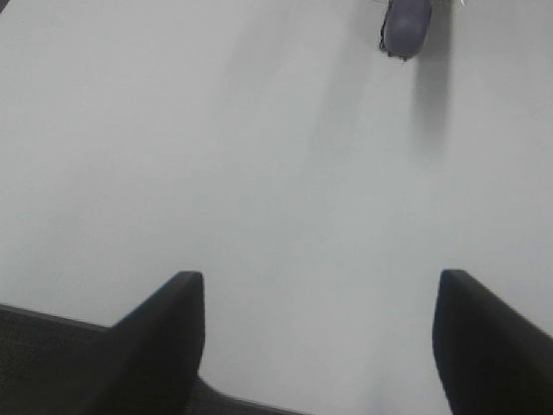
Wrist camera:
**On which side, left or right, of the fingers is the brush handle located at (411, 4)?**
I'd say right.

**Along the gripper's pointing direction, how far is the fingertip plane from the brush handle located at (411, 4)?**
Still 23.6 cm.

